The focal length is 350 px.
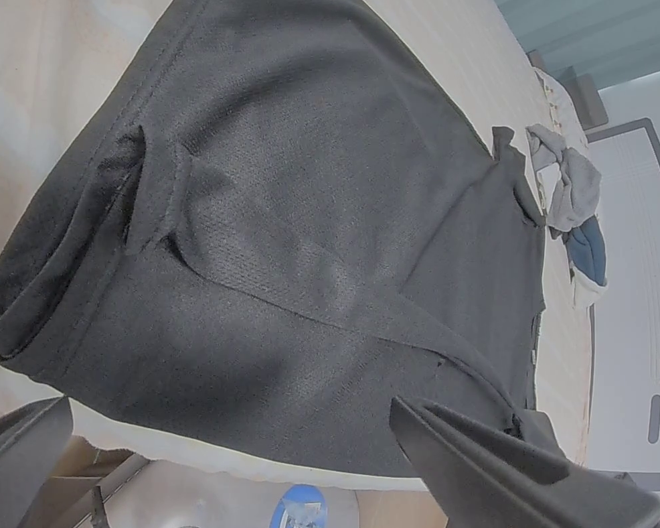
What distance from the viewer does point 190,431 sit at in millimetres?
112

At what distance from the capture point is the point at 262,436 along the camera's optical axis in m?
0.135

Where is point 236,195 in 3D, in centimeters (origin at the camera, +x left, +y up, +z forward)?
(3.5, 2.6, 12.6)

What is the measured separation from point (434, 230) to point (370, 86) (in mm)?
112

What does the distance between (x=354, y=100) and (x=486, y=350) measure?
0.835 feet

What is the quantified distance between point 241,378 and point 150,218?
2.72 inches

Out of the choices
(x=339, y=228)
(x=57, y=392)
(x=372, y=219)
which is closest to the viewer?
(x=57, y=392)

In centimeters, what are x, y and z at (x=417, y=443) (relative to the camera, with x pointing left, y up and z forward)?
(-2.5, -4.8, 9.1)

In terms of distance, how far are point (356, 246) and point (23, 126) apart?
6.29 inches

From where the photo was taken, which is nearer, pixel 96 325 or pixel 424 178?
pixel 96 325

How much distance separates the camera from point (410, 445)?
3.73 inches

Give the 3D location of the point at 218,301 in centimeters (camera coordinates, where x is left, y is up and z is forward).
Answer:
(3.9, -1.4, 12.1)

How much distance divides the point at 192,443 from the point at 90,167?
0.108m

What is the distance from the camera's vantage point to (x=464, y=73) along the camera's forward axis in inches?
16.83

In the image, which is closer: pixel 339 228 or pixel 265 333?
pixel 265 333

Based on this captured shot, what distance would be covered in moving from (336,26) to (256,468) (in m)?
0.260

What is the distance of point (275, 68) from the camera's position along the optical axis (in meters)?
0.160

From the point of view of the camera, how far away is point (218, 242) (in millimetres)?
121

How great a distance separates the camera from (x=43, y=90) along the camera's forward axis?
0.082 meters

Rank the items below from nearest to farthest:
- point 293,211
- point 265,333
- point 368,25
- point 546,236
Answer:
point 265,333 → point 293,211 → point 368,25 → point 546,236

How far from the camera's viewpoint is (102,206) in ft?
0.299

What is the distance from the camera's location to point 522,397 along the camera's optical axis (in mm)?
442
